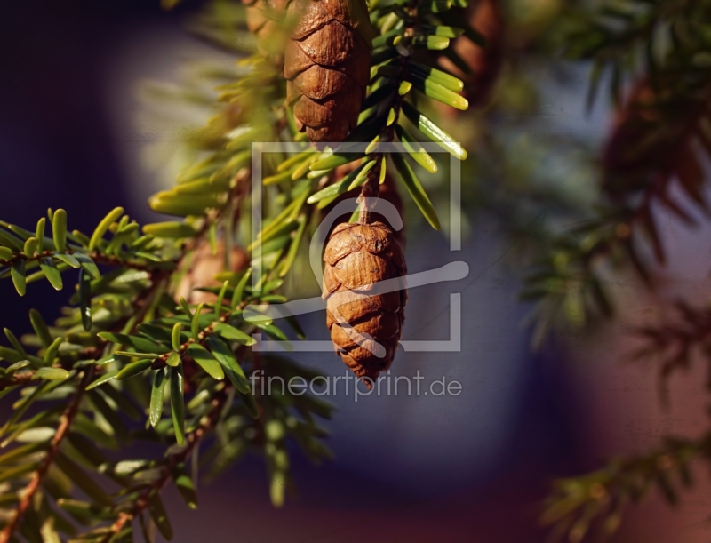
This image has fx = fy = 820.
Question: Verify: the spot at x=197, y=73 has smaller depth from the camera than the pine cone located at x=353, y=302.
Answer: no

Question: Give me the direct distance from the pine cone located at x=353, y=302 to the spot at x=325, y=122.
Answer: It comes to 2.5cm.

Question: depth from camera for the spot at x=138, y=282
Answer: Estimated at 13.8cm.

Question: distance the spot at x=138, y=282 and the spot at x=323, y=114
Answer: roughly 4.8cm

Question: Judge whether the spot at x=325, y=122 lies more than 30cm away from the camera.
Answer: no

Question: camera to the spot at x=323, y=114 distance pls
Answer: Roughly 11.0cm from the viewpoint.

